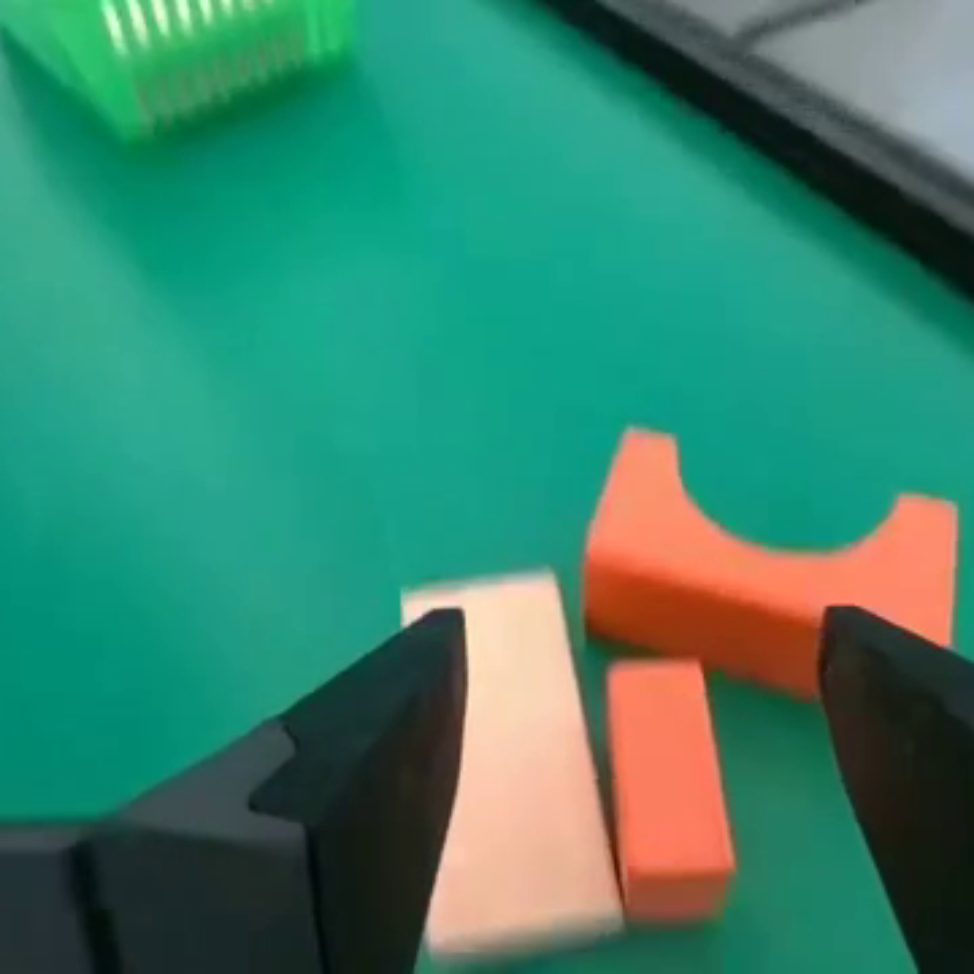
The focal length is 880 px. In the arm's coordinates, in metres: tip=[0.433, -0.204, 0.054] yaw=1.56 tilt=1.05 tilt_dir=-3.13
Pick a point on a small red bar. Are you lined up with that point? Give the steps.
Small red bar: pixel (666, 785)
Going straight down, the gripper lands at: (632, 746)
Offset right in the image ≈ 0.005 m
Offset up in the image ≈ -0.006 m
Image right, in the arm's axes = (cos(yaw), sin(yaw)) = (cos(1.56), sin(1.56)) = (0.011, 1.000)
Image up, in the arm's axes = (-sin(yaw), cos(yaw)) = (-1.000, 0.011)
Move = offset right × image right + offset up × image up = 0.005 × (0.011, 1.000) + (-0.006) × (-1.000, 0.011) = (0.006, 0.005) m
Goal = tip + move = (0.433, -0.204) + (0.006, 0.005) = (0.439, -0.199) m
Distance to move = √(0.006² + 0.005²) = 0.008 m
Lined up (within 0.02 m)? 0.008 < 0.02, so yes
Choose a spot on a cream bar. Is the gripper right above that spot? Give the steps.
Cream bar: pixel (509, 758)
Going straight down, the gripper lands at: (632, 746)
Offset right in the image ≈ -0.019 m
Offset up in the image ≈ 0.003 m
Image right, in the arm's axes = (cos(yaw), sin(yaw)) = (cos(1.56), sin(1.56)) = (0.011, 1.000)
Image up, in the arm's axes = (-sin(yaw), cos(yaw)) = (-1.000, 0.011)
Move = offset right × image right + offset up × image up = -0.019 × (0.011, 1.000) + 0.003 × (-1.000, 0.011) = (-0.003, -0.019) m
Goal = tip + move = (0.433, -0.204) + (-0.003, -0.019) = (0.430, -0.223) m
Distance to move = √((-0.003)² + (-0.019)²) = 0.019 m
Lined up (within 0.02 m)? 0.019 < 0.02, so yes
